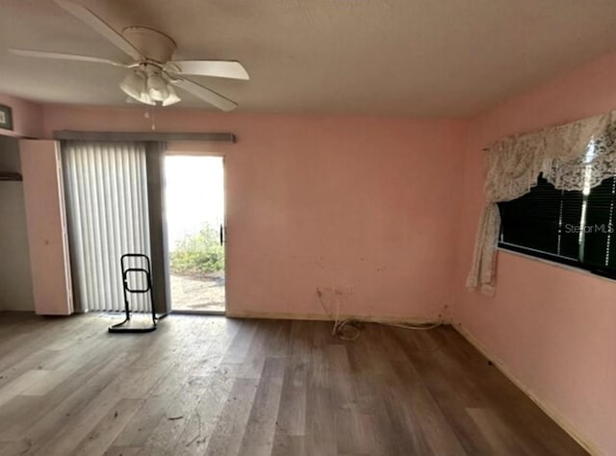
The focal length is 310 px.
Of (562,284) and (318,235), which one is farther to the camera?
(318,235)

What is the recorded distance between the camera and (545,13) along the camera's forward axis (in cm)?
143

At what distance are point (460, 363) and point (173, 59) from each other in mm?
3330

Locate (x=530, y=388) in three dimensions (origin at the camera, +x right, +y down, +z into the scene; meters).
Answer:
(1.70, 1.22, 2.34)

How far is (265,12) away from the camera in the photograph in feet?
4.83

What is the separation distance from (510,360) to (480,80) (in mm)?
2267

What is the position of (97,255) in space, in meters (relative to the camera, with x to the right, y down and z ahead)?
(-2.45, 0.32, 3.57)

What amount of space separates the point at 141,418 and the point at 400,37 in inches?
111

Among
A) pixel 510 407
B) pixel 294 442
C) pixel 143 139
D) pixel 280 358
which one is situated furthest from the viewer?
pixel 143 139

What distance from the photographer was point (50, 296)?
3.49 meters

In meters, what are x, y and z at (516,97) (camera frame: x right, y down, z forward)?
(1.75, -1.10, 2.58)

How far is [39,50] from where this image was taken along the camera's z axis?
1.94 m

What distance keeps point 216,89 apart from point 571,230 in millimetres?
2883

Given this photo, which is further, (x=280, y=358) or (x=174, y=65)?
(x=280, y=358)

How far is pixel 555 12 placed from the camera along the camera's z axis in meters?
1.41

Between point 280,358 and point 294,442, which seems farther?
point 280,358

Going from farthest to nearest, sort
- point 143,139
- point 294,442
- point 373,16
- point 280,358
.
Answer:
point 143,139, point 280,358, point 294,442, point 373,16

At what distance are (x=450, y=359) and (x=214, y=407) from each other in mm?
2097

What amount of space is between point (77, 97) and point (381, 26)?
2.99 metres

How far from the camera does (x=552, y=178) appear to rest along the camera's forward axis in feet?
6.94

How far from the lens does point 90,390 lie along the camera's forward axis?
229 cm

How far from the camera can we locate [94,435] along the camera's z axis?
1873 mm

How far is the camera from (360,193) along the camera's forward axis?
3.51 m
